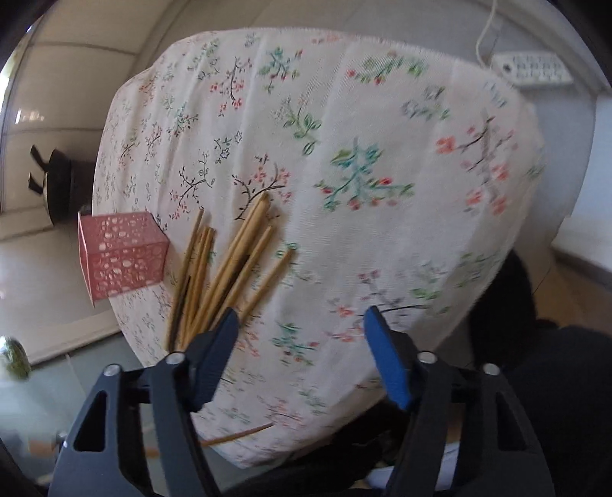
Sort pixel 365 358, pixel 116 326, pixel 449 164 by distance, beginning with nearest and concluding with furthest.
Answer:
pixel 449 164
pixel 365 358
pixel 116 326

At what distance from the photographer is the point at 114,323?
1.539ft

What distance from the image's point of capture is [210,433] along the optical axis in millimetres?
313

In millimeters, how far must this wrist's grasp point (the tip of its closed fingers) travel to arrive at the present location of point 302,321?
41

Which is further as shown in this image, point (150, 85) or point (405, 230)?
point (150, 85)

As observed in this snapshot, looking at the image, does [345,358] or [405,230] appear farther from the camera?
[345,358]

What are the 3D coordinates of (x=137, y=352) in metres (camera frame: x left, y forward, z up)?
(0.374, 0.404, -0.226)

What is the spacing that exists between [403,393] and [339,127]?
142mm

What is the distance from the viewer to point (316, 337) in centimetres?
16.4

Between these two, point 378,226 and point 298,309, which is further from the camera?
point 298,309

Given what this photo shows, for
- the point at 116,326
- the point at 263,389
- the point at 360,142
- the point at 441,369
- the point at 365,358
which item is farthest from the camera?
the point at 116,326

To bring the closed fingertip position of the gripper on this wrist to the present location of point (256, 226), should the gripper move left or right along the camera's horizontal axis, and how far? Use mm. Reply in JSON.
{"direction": "left", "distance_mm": 35}

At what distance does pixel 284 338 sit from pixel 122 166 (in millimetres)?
360

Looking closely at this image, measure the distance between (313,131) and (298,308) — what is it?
12.3 cm

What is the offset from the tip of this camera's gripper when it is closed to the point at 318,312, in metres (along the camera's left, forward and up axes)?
(-0.011, 0.030, -0.005)

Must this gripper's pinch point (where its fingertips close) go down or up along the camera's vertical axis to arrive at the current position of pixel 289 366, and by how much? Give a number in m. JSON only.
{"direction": "down", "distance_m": 0.059}

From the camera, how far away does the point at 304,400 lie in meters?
0.182

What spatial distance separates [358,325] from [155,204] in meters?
0.258

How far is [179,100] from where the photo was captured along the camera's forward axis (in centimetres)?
19.9

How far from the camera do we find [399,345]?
3.23 inches

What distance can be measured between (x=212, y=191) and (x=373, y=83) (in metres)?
0.154

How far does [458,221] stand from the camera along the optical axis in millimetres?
107

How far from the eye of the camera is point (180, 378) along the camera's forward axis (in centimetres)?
6.5

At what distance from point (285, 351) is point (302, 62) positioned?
0.736ft

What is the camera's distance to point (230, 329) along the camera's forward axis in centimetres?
10.1

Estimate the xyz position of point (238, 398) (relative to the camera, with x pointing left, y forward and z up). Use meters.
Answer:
(0.076, 0.234, -0.174)

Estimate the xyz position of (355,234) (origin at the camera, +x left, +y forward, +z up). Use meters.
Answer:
(-0.032, 0.139, 0.011)
